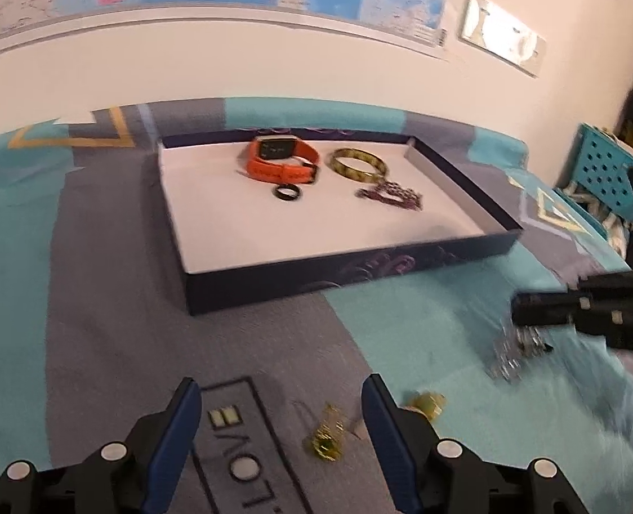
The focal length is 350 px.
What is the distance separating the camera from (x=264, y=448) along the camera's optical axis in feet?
0.435

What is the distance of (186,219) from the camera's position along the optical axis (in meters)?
0.236

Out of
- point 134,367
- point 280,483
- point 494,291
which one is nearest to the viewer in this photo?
point 280,483

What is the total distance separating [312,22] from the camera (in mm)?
337

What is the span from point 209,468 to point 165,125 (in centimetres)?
32.6

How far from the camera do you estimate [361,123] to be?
0.431 m

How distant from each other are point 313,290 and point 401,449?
13.7 centimetres

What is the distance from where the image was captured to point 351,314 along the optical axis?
205mm

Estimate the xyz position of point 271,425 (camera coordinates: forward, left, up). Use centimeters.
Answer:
(14.2, 1.9, -7.6)

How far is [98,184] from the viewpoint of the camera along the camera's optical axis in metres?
0.252

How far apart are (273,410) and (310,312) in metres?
0.066

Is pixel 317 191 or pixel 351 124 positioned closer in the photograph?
pixel 317 191

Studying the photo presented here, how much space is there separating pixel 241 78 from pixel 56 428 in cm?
37.1

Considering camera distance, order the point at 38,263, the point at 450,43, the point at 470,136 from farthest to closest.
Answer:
1. the point at 470,136
2. the point at 450,43
3. the point at 38,263

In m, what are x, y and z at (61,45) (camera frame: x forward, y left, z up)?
(0.228, 0.242, 0.224)

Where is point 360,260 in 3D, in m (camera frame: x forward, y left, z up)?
(0.208, -0.026, -0.002)

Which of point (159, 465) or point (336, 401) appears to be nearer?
point (159, 465)

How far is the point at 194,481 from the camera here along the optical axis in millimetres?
113

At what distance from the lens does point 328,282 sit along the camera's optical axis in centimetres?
21.0

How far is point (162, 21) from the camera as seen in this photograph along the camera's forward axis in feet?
0.879

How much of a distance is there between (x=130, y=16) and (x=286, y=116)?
8.39 inches

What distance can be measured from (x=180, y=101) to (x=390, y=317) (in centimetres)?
30.2

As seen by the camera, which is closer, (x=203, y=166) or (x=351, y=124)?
(x=203, y=166)
